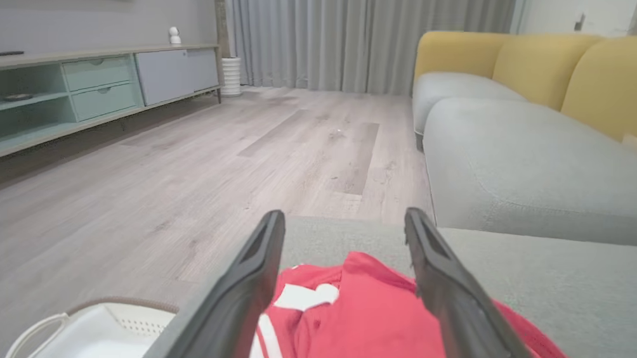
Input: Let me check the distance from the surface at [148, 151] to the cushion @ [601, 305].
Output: Looks like 198.4 cm.
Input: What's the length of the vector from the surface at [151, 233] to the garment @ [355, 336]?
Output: Around 104.3 cm, point to point.
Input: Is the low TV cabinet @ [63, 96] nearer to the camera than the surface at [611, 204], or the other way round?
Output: The surface at [611, 204].
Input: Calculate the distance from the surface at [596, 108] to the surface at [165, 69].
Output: roughly 242.0 cm
